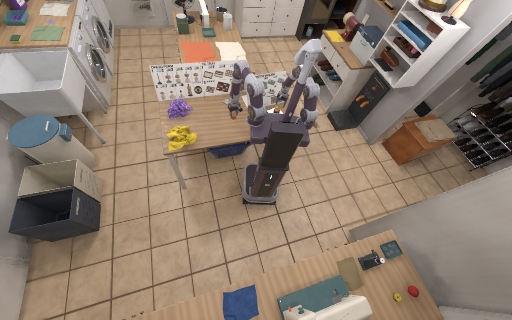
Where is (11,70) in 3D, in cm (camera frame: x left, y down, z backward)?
(229.1, -83.9, -192.1)

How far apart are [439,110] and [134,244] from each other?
15.602 ft

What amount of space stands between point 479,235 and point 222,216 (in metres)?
2.02

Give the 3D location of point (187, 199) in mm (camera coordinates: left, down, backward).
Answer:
(778, 448, -2327)

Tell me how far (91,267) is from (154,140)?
1.47 m

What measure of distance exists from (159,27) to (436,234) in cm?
495.5

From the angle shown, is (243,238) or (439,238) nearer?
(439,238)

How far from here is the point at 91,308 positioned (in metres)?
1.75

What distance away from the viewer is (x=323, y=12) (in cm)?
387.7

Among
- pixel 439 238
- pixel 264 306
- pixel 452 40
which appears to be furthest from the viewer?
pixel 452 40

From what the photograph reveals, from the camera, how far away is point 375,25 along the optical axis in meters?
2.60

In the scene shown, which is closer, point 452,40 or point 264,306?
point 264,306

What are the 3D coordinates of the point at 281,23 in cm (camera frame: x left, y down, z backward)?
(-49.1, -262.6, -394.3)

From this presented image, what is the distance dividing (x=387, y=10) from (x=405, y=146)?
5.514 ft

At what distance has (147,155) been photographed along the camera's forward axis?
8.313ft

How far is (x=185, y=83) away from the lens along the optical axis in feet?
6.23

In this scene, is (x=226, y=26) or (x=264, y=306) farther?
(x=226, y=26)

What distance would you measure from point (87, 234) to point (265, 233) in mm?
1785

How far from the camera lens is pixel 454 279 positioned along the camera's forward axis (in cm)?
139.2

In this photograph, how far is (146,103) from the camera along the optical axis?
293.7cm

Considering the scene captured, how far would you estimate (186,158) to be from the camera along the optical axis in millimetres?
2584

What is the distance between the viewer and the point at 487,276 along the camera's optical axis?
1215mm

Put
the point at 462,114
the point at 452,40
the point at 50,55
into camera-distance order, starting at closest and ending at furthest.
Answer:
the point at 452,40
the point at 50,55
the point at 462,114
